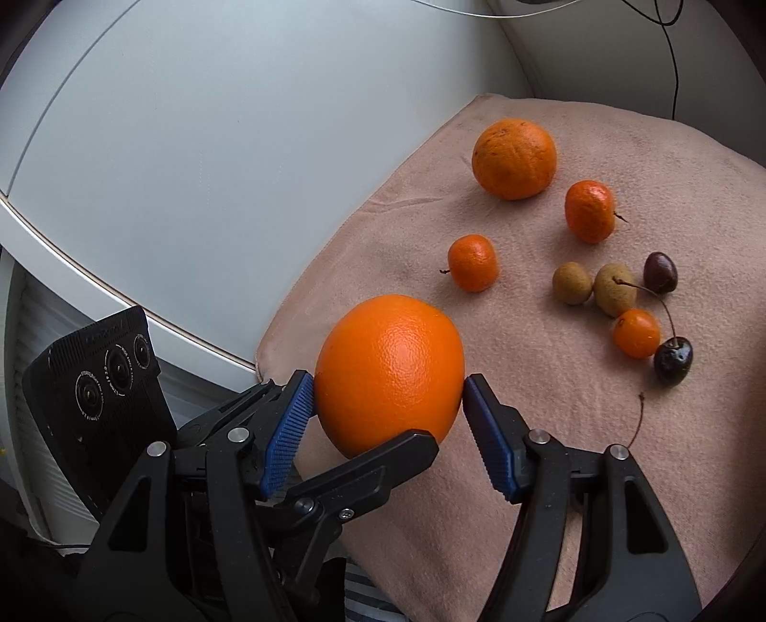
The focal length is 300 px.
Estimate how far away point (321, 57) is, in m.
0.218
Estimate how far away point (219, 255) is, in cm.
26.4
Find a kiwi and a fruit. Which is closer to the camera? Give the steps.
Kiwi: at (615, 299), depth ≈ 12.1 cm
Fruit: at (389, 366), depth ≈ 9.9 cm
Depths: 9.9 < 12.1
Closer to the camera: fruit
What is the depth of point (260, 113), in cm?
22.0
